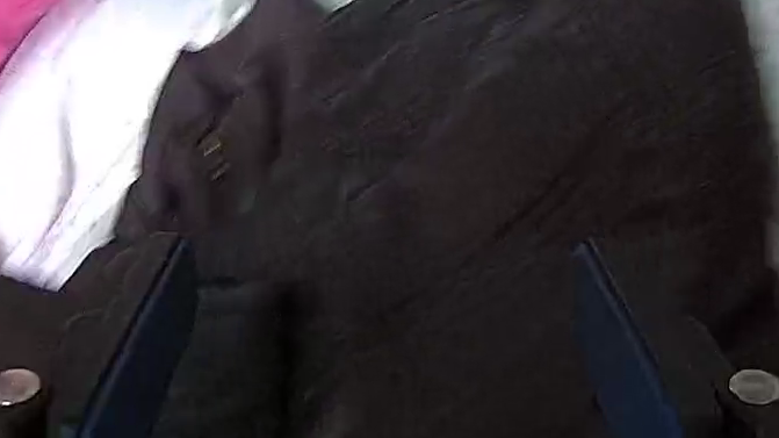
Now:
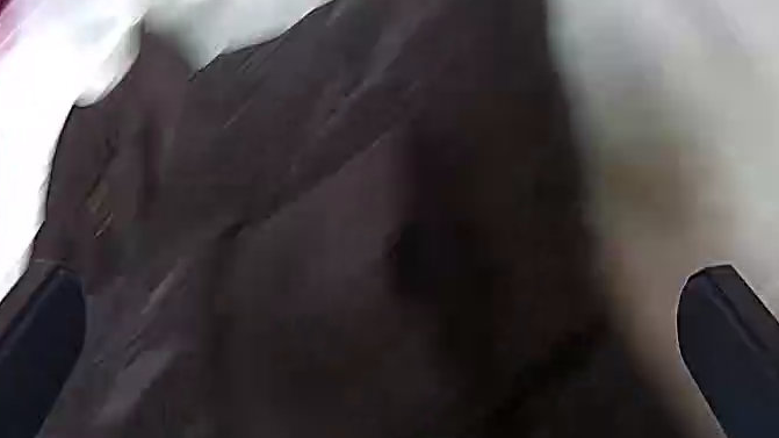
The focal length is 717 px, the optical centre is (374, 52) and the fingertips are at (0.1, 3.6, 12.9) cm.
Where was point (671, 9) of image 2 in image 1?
out of view
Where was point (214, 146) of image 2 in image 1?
[357, 86]
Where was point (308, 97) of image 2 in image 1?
[470, 33]
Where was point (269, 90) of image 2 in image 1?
[425, 27]
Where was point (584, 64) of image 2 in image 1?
[769, 2]
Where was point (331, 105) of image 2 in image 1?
[496, 41]
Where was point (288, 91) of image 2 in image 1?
[447, 28]
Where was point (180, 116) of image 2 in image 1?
[313, 58]
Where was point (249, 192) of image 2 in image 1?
[400, 129]
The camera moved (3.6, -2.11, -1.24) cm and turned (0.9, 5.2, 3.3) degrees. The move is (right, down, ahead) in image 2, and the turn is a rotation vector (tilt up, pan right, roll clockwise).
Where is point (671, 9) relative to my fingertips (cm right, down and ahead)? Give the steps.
In image 1: out of view, so can't triangulate
Depth by eye ≈ 20.6 cm
Right of the camera ≈ 9.1 cm
Down from the camera ≈ -1.3 cm
From the fingertips = (right, down, depth) - fingertips = (9.1, -1.3, 20.6) - (0.1, 3.6, 12.9) = (9.0, -4.9, 7.7) cm
Between the fingers? no
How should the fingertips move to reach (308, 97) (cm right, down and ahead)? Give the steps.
In image 1: (470, 33)
Lens distortion: small
Corrected for the turn = (470, 33) rotated by (-0.9, -5.2, -3.3) degrees = (403, 41)
Parallax in x = 403 - 308 = 95 px
Pixels from centre = 403 - 374 = 29 px
Depth = (focal length * move right - pixels from centre * move ahead) / parallax = (717 * 3.6 - 29 * (-1.24)) / 95 = (2581.2 - (-35.96)) / 95 = 2617.16 / 95 = 27.5 cm
Right of the camera = (x - centre x) * depth / focal length = (308 - 374) * 27.5 / 717 = -2.5 cm
Down from the camera = (y - centre y) * depth / focal length = (97 - 52) * 27.5 / 717 = 1.7 cm
From the fingertips = (right, down, depth) - fingertips = (-2.5, 1.7, 27.5) - (0.1, 3.6, 12.9) = (-2.6, -1.9, 14.6) cm
Between the fingers? no
